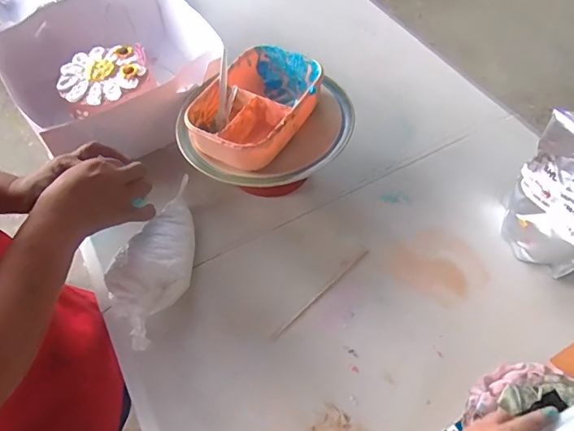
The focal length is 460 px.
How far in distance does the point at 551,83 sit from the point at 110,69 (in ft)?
6.198

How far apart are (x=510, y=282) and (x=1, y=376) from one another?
630 millimetres

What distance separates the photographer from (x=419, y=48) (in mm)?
967

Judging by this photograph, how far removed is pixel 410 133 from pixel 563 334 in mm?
400

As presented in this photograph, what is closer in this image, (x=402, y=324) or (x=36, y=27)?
(x=402, y=324)

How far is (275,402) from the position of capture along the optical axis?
566 mm

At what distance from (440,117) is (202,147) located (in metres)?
0.446

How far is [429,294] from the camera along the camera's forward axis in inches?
24.74

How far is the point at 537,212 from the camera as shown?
624 millimetres

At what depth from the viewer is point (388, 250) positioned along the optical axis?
0.655m

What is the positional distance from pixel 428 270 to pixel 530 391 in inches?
7.42

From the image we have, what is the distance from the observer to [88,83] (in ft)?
2.652

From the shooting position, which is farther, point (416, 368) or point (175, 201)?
point (175, 201)

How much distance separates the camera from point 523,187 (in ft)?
2.061

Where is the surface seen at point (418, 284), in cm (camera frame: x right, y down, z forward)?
(18.1, 9.5, 63.5)

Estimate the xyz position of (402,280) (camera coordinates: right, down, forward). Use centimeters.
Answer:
(16.0, 8.9, 63.6)

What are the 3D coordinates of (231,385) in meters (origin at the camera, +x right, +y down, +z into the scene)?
(-0.069, 0.213, 0.575)

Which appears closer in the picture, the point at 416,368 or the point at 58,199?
the point at 58,199

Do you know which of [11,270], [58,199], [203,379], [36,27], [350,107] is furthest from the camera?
[36,27]

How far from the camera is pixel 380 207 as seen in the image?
2.432 feet

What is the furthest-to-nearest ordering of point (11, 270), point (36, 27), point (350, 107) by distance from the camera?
1. point (36, 27)
2. point (350, 107)
3. point (11, 270)

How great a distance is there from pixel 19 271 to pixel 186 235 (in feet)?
0.867

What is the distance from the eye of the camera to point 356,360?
0.586 m
